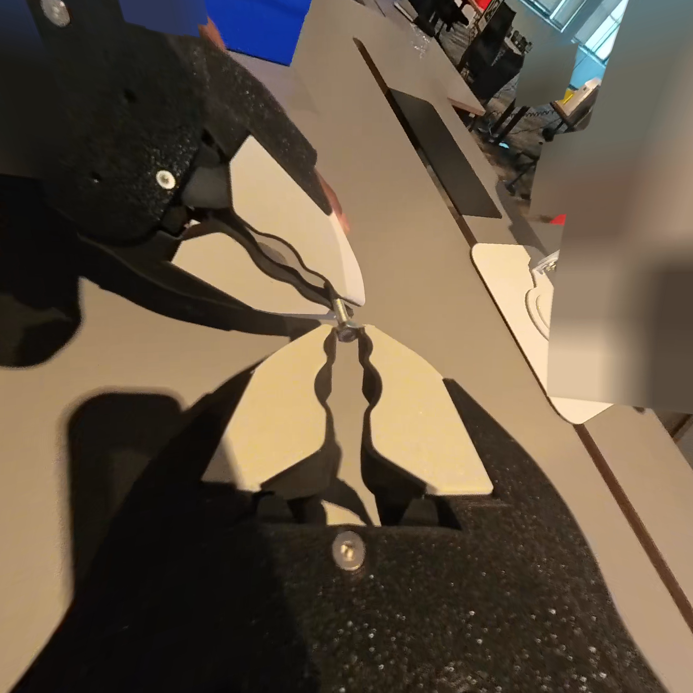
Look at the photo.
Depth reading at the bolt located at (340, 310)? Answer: 147 mm
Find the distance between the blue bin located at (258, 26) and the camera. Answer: 303 mm
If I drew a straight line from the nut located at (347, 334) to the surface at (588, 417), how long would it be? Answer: 307 mm
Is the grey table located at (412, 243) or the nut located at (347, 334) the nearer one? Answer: the nut
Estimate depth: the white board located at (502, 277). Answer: 347 mm
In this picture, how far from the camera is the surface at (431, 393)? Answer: 86 mm
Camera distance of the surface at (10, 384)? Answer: 134 mm
